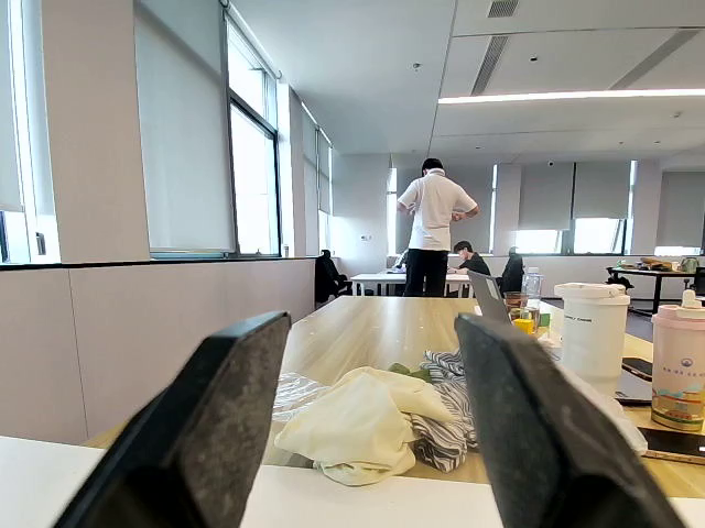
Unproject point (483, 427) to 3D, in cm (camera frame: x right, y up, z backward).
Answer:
(2.8, -3.2, -7.8)

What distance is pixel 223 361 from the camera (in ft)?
0.21

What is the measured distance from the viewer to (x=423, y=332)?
976 millimetres

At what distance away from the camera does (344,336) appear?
37.17 inches

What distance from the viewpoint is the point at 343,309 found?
1334mm

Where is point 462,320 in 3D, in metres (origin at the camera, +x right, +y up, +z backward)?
(0.026, -0.008, -0.089)

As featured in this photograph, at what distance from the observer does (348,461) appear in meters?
0.38

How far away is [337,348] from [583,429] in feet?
2.57

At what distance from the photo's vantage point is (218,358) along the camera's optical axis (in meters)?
0.07

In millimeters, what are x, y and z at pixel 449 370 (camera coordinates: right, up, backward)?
(168, -155, -646)

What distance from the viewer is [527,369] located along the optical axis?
63 mm

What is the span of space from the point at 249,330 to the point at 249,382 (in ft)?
0.04

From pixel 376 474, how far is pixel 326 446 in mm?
66

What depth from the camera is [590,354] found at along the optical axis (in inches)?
20.98

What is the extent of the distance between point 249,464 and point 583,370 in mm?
612

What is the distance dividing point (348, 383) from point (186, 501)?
1.348ft

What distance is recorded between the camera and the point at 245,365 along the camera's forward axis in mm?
71
